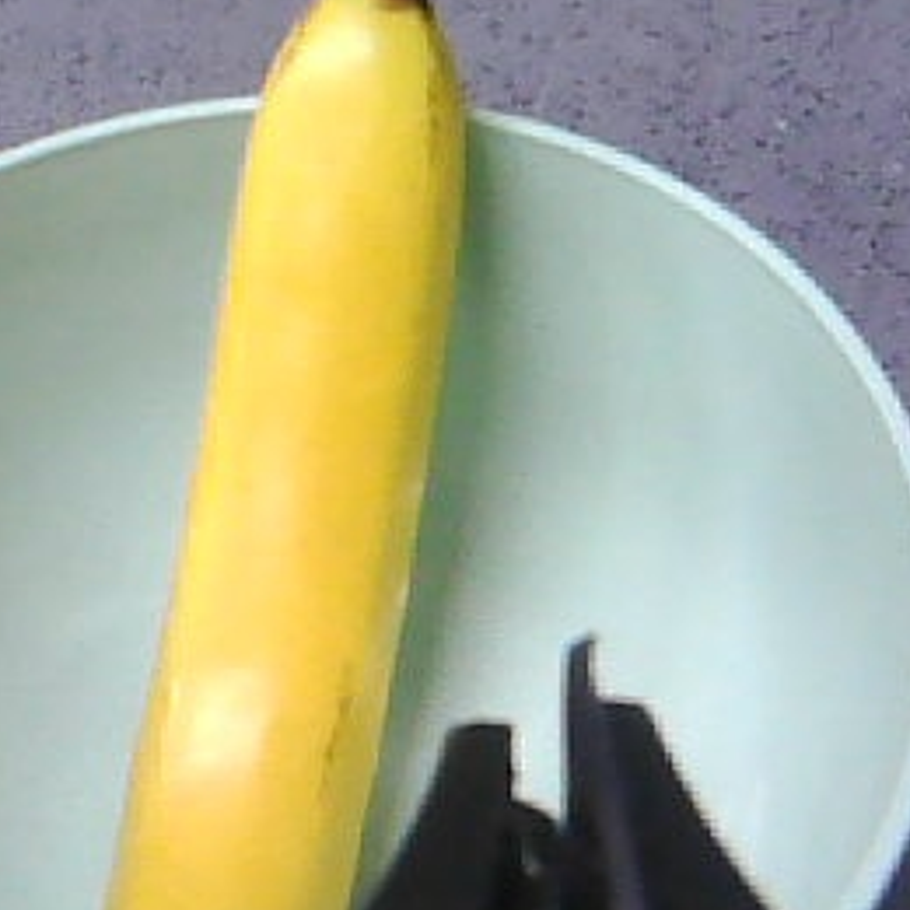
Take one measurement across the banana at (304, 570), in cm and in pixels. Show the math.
Real span ~ 3.8 cm
Edge pixels: (179, 547), (406, 589)
Apparent span = sqrt((406 - 179)**2 + (589 - 547)**2) = 231 px
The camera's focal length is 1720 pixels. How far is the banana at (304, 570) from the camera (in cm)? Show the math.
Depth = focal length * real span / apparent span = 1720 * 3.8 / 231 = 28.3 cm
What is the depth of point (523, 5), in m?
0.483
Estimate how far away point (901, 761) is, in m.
0.220
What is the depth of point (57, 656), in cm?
32.0
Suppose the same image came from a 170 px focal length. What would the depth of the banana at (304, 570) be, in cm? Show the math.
Depth = focal length * real span / apparent span = 170 * 3.8 / 231 = 2.8 cm
